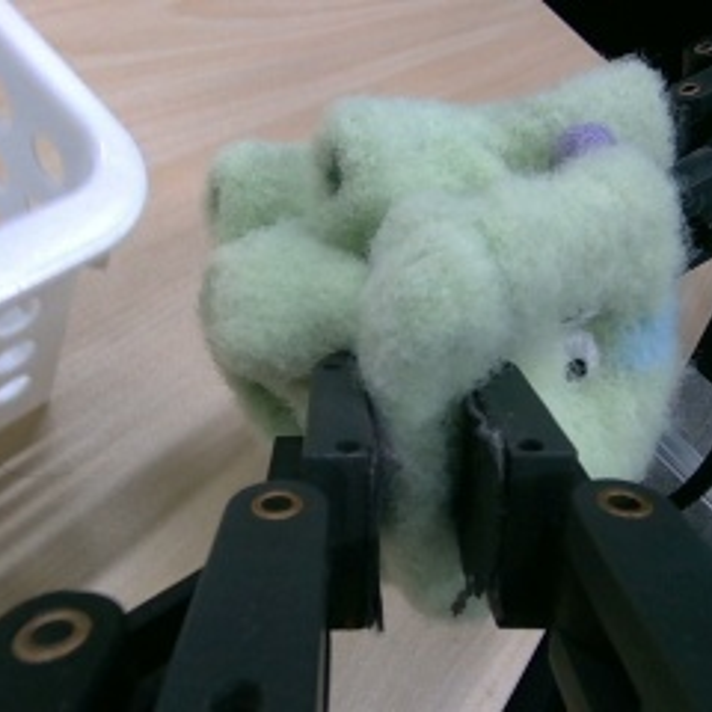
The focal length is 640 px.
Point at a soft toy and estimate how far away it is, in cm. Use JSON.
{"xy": [452, 241], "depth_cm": 8.1}
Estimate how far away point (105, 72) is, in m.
0.226
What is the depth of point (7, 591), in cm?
13.5
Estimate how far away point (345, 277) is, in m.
0.094
